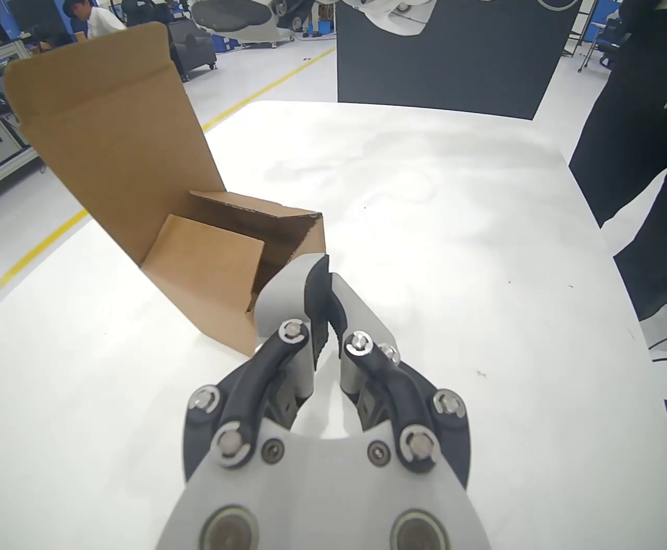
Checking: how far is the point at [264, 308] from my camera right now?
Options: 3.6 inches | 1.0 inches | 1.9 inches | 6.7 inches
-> 3.6 inches
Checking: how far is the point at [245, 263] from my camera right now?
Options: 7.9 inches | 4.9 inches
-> 4.9 inches
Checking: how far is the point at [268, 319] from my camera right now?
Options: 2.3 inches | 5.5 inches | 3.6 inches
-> 3.6 inches
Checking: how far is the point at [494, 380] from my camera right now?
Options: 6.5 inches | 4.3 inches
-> 6.5 inches
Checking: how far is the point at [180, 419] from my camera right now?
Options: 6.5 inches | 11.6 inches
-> 6.5 inches
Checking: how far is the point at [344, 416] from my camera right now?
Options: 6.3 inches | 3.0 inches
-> 6.3 inches
